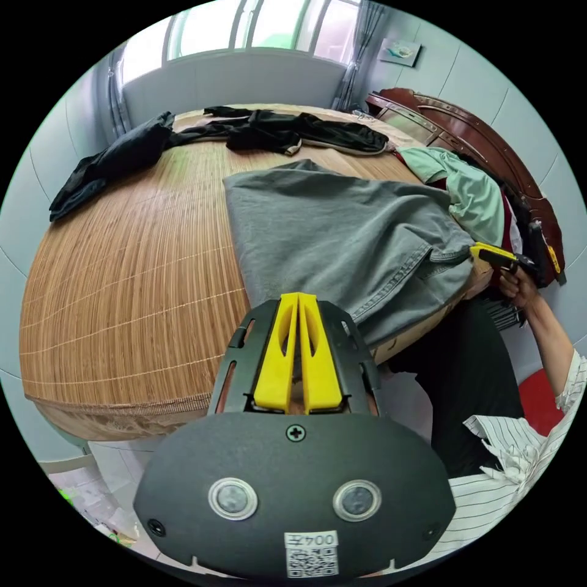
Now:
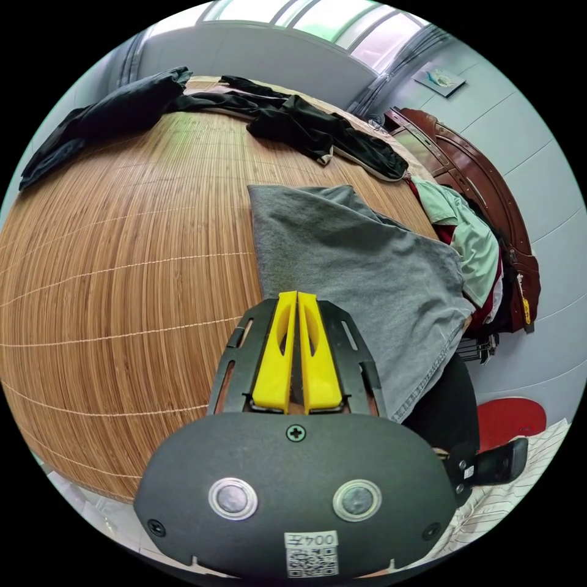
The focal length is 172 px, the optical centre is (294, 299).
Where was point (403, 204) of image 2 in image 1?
[384, 170]
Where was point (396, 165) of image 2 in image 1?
[375, 140]
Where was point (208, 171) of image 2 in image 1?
[199, 181]
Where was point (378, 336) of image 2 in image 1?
[337, 257]
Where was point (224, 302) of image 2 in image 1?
[205, 244]
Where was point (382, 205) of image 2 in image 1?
[354, 173]
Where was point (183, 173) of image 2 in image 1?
[183, 186]
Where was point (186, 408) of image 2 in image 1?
[171, 309]
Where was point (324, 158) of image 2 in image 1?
[290, 149]
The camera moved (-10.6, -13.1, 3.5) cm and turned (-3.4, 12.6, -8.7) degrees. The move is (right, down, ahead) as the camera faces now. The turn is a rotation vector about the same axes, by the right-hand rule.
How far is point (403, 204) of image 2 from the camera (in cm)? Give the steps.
Match in image 1: (384, 170)
Lens distortion: too large to triangulate
Depth ≈ 54.1 cm
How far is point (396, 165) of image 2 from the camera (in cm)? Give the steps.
Match in image 1: (375, 140)
Lens distortion: too large to triangulate
Depth ≈ 61.8 cm
